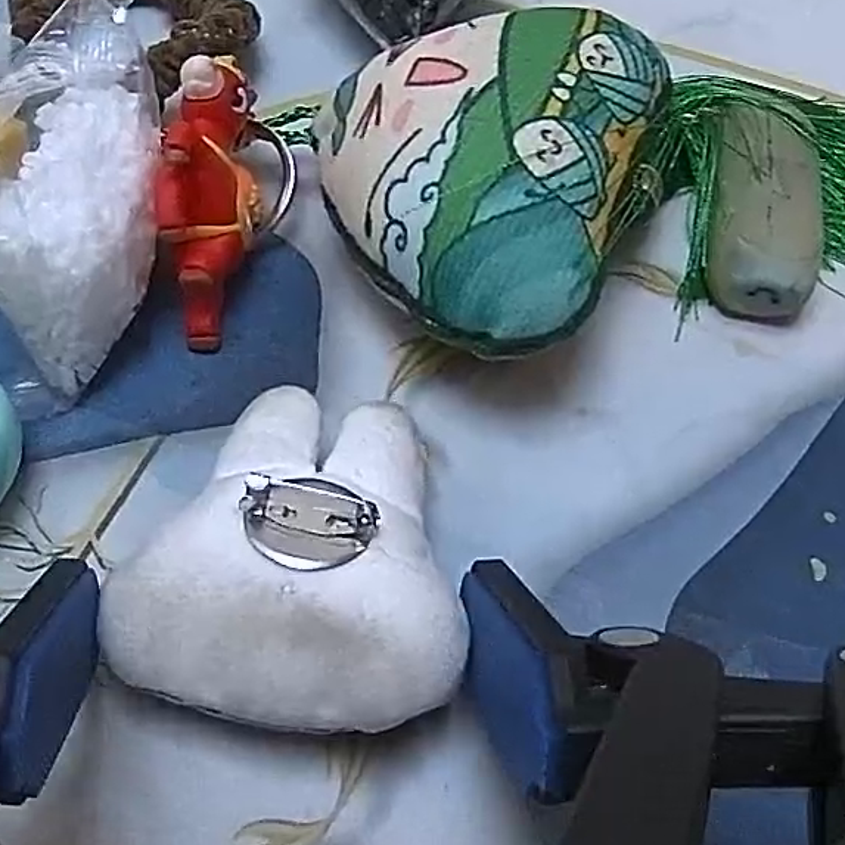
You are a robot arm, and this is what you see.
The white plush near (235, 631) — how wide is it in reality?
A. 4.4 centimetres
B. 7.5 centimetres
A
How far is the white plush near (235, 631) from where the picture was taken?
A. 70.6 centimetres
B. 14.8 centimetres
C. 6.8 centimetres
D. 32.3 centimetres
B
